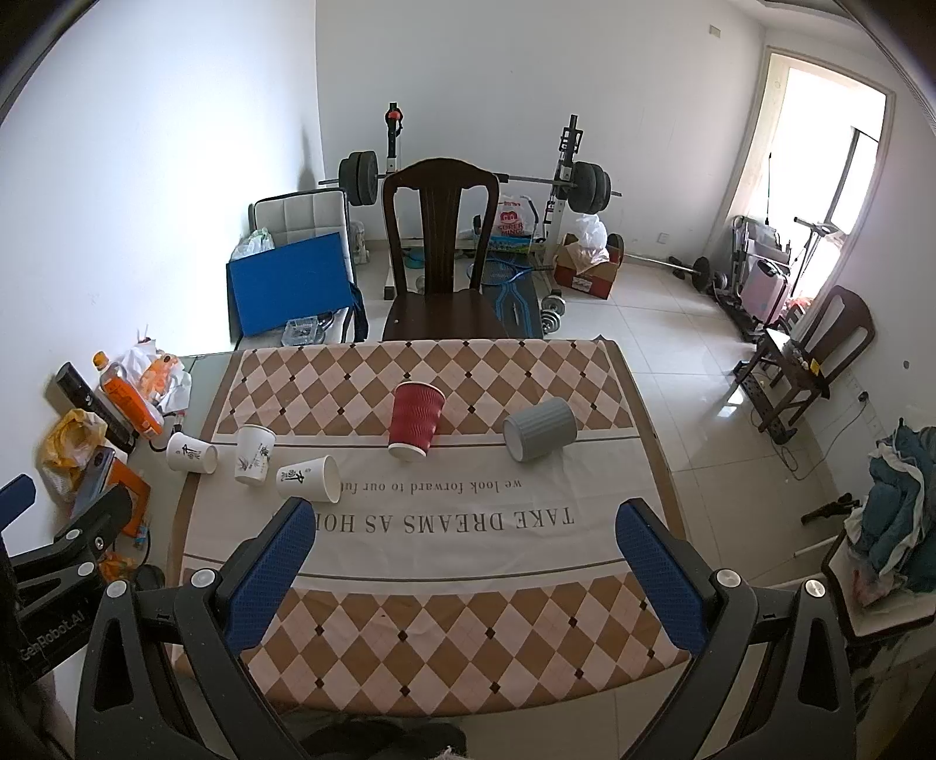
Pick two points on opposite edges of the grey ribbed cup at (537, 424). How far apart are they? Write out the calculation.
True span ≈ 7.9 cm
Edges: (530, 407), (549, 451)
Span in pixels = √((549 - 530)² + (451 - 407)²) = 48 px
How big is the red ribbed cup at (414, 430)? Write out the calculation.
True span ≈ 12.8 cm
Edges: (411, 460), (421, 382)
Span in pixels = √((421 - 411)² + (460 - 382)²) = 79 px
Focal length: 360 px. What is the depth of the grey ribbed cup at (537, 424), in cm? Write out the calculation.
Depth = focal length · true span / span in pixels = 360 · 7.9 / 48 = 59.2 cm
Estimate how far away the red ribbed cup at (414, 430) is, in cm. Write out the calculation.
Depth = focal length · true span / span in pixels = 360 · 12.8 / 79 = 58.3 cm
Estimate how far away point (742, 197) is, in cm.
191.1
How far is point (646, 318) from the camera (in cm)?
211.5
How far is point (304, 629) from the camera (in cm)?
40.9
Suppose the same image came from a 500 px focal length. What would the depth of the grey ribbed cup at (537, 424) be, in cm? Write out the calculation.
Depth = focal length · true span / span in pixels = 500 · 7.9 / 48 = 82.3 cm
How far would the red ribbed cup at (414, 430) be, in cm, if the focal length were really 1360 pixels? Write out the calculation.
Depth = focal length · true span / span in pixels = 1360 · 12.8 / 79 = 220.4 cm
